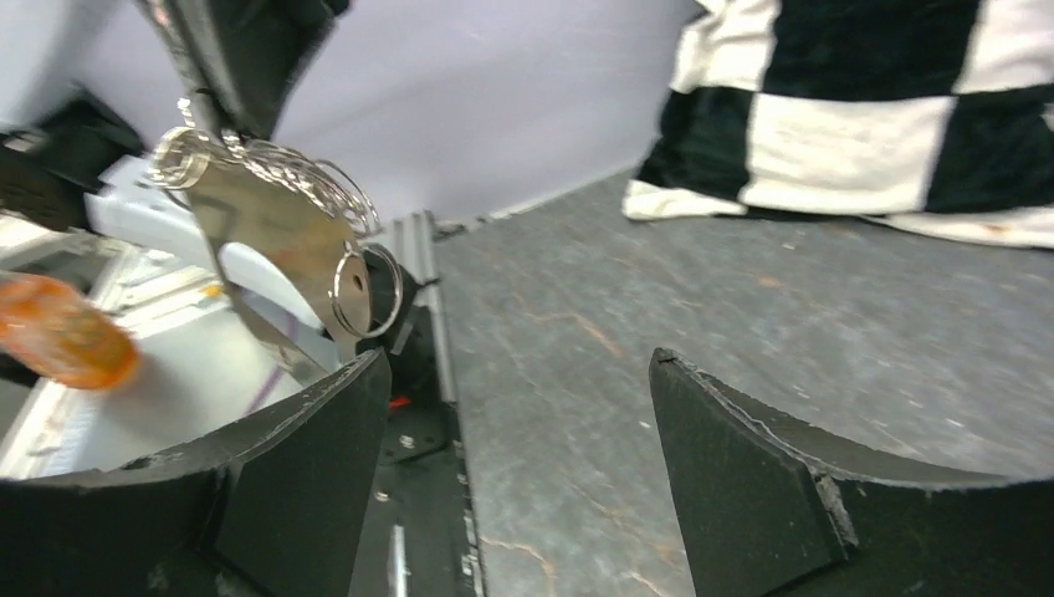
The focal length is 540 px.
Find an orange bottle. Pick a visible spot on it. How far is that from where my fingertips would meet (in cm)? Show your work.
Where the fingertips would meet: at (518, 361), depth ≈ 15.0 cm
Orange bottle: at (60, 335), depth ≈ 63.5 cm
Forward = object depth - fingertip depth = 63.5 - 15.0 = 48.5 cm
Right of the fingertips ≈ -55.2 cm
Down from the fingertips ≈ 2.5 cm
Total distance = sqrt(forward^2 + right^2 + down^2) = sqrt(48.5^2 + (-55.2)^2 + 2.5^2) = 73.5 cm
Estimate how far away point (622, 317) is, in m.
0.553
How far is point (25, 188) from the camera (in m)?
0.392
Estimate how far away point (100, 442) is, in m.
0.633
